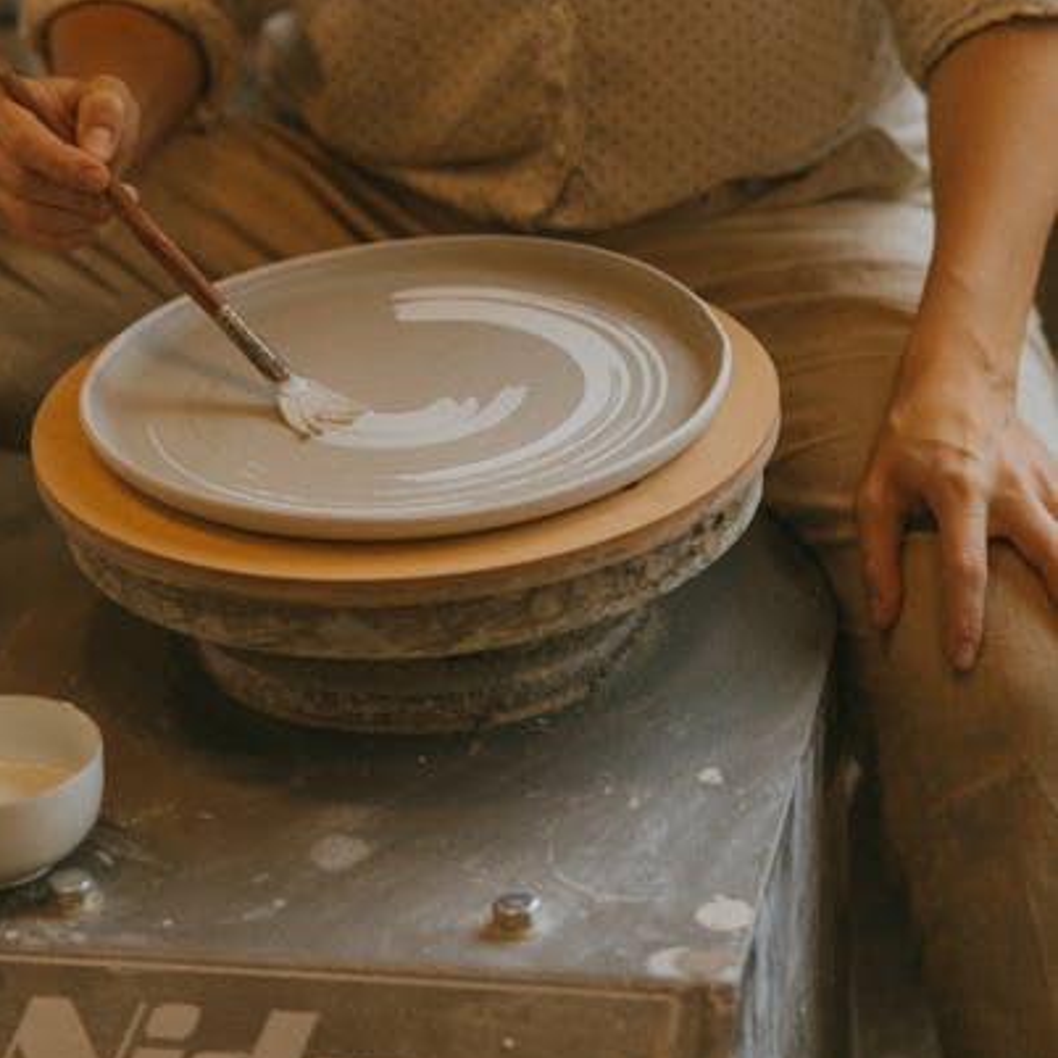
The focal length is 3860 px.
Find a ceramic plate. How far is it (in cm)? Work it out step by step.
Location: (430, 385)
Edges: (82, 422), (725, 353)
Size in the image = √((725 - 82)² + (422 - 353)²) = 647 px
True size ≈ 27.0 cm
Depth = focal length · true size / size in the image = 3860 · 27.0 / 647 = 161.1 cm
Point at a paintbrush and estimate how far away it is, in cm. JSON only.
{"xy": [132, 211], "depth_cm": 160.6}
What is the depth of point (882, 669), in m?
1.598
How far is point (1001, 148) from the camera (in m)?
1.665
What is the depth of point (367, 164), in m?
1.871
